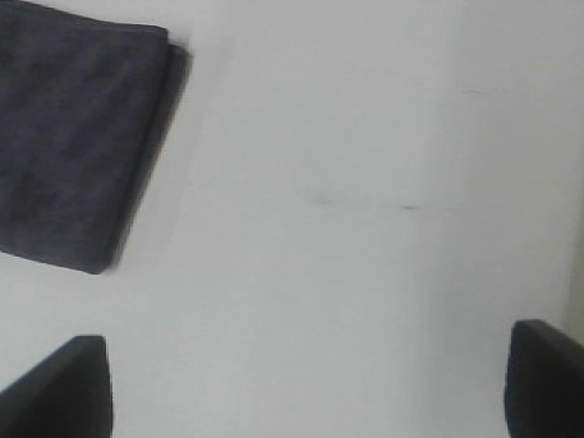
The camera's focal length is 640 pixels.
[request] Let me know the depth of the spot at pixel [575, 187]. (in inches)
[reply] 15.0 inches
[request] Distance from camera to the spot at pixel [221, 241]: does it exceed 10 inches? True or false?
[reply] true
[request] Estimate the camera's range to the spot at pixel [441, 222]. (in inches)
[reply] 15.1 inches
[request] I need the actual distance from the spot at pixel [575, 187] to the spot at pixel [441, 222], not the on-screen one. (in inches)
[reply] 3.2 inches
